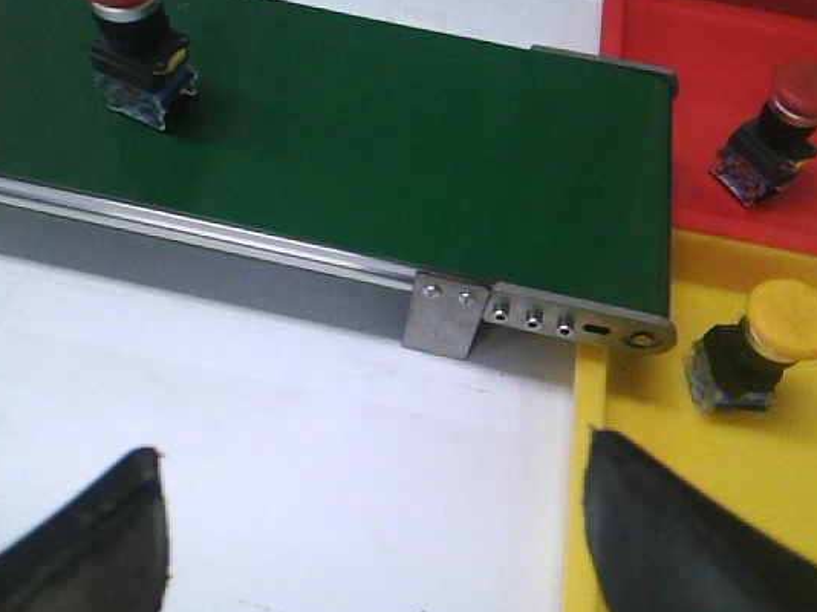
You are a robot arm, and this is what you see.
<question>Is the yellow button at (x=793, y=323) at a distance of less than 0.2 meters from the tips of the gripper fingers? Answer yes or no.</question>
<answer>No.</answer>
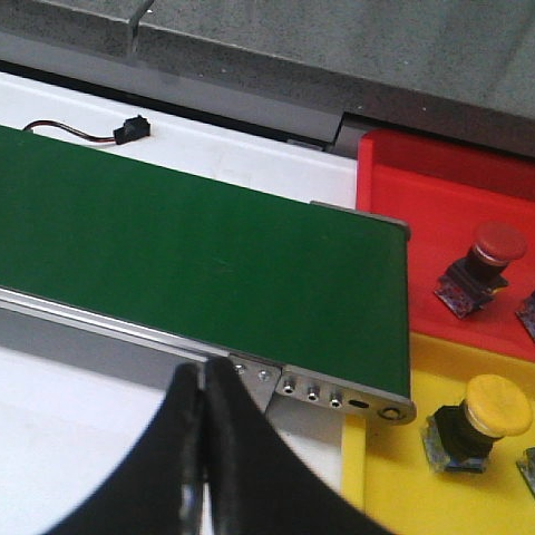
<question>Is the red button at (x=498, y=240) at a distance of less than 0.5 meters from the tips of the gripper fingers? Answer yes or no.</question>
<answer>Yes.</answer>
